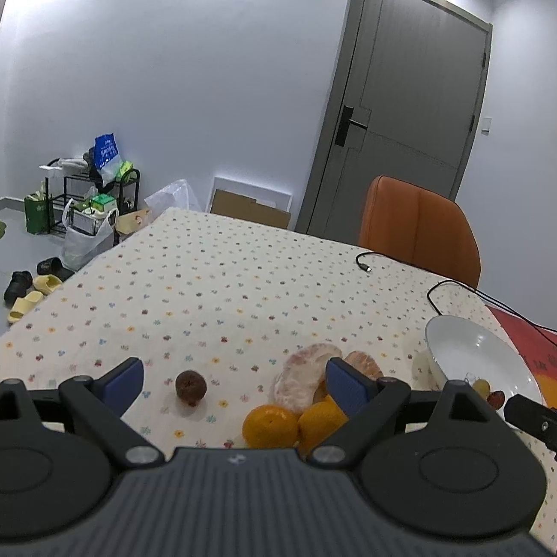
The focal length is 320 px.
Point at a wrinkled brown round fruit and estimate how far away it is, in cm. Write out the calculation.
Location: (190, 385)
Opposite edges: (178, 375), (202, 398)
Span in the image = sqrt((202 - 178)^2 + (398 - 375)^2) = 33 px
Real span ≈ 2.5 cm
Depth = focal length * real span / span in the image = 320 * 2.5 / 33 = 24.2 cm
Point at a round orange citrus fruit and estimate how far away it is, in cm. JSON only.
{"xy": [269, 426], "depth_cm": 20.0}
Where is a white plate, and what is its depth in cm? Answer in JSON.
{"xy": [464, 351], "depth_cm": 35.0}
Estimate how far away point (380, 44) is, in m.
1.202
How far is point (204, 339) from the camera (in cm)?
30.8
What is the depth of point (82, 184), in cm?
182.9
